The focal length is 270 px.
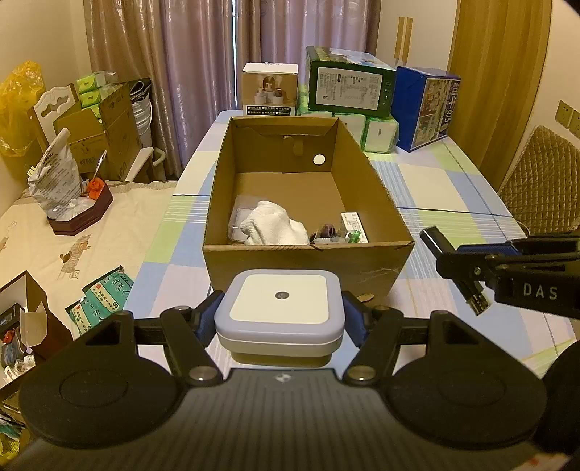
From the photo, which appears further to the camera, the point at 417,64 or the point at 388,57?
the point at 388,57

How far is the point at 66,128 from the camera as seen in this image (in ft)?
2.441

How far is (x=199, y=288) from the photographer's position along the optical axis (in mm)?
360

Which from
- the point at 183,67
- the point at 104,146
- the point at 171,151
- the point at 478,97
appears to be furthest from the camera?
the point at 171,151

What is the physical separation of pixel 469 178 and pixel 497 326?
457 mm

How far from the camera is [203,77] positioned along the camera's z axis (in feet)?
4.746

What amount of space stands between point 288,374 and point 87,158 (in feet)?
4.187

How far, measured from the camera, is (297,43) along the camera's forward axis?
128.7 cm

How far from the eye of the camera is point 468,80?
0.673 m

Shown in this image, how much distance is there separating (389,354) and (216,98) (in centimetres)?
175.1

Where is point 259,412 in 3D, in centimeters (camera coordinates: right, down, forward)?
(-0.5, 3.8, 4.7)

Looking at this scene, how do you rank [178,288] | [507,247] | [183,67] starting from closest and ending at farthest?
[507,247]
[178,288]
[183,67]

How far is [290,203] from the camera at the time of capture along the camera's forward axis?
0.501m

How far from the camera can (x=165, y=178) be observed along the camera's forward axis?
5.553ft

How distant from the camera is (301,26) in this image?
120.7 cm

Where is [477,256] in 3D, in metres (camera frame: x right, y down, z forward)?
(0.128, 0.018, 0.143)

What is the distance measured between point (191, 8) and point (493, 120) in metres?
1.639

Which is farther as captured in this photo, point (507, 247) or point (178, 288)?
point (178, 288)

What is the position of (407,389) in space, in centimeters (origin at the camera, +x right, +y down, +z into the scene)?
(2.9, 3.7, 5.0)

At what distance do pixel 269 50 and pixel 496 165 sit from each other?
135.2 cm

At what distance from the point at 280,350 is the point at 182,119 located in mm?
1806

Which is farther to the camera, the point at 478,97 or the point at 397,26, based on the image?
the point at 397,26

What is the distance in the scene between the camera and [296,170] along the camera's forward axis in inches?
22.35
